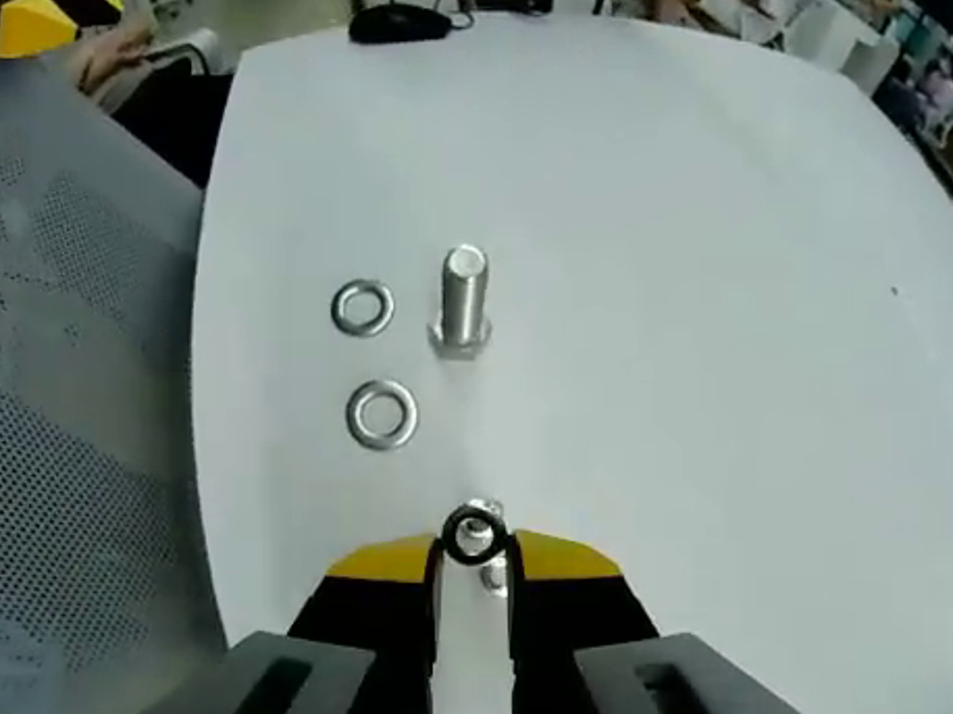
Operator: In the real world, how wide is the washer located at 379,388 in m?
Robot: ~0.036 m
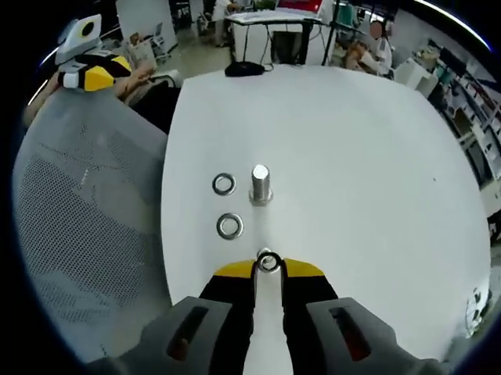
Operator: In the real world, how wide is the small washer located at 223,176 in m?
Robot: ~0.036 m
